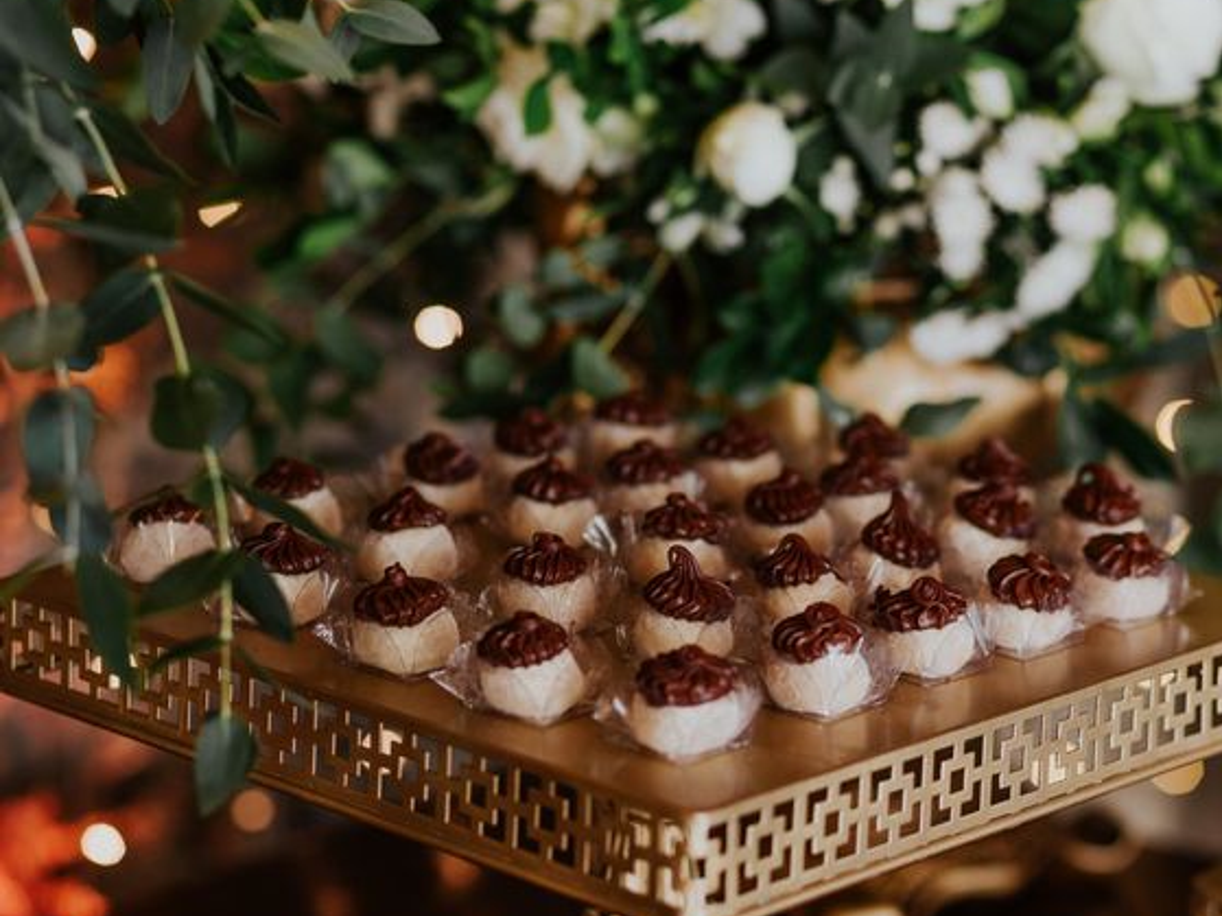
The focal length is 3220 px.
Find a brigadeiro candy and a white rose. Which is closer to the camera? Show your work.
Brigadeiro candy: pixel (403, 624), depth ~ 91.4 cm
White rose: pixel (750, 154), depth ~ 103.2 cm
Compare the depths: 91.4 < 103.2
Answer: brigadeiro candy
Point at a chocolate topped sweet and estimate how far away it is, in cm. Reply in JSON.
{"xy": [685, 678], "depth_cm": 86.2}
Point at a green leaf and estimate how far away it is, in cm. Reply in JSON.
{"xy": [106, 613], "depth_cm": 78.8}
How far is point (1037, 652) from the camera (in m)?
0.950
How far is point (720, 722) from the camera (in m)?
0.863
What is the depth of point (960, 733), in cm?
88.1
